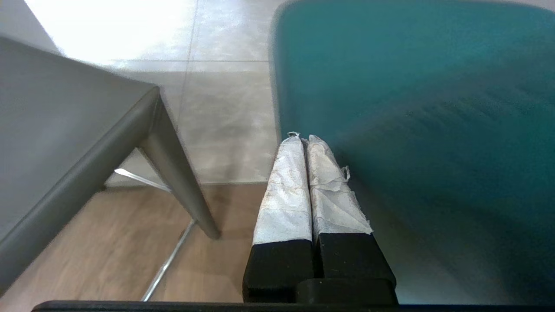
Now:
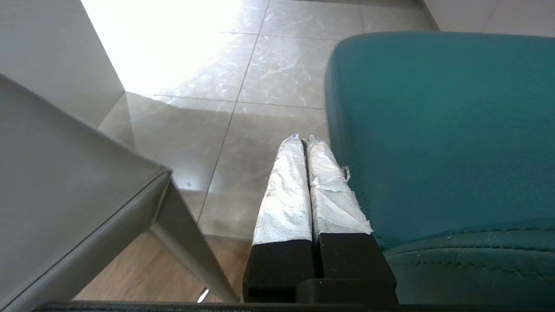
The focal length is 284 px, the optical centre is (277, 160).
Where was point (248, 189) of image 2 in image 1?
[214, 140]
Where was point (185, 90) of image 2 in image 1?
[134, 53]
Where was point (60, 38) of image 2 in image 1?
out of view
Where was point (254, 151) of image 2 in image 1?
[214, 106]
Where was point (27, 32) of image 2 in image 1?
out of view
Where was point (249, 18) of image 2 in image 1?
out of view
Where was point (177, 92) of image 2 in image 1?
[126, 57]
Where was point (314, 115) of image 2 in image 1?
[266, 68]
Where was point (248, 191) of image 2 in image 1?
[214, 141]
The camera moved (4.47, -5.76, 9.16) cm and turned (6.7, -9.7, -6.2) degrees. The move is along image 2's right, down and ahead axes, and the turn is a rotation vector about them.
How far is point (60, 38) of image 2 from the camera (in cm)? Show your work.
Same point in image 1: out of view, so can't triangulate
Depth by eye: about 91.1 cm
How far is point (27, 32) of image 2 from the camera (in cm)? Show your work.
Same point in image 1: out of view, so can't triangulate
Depth by eye: about 80.7 cm
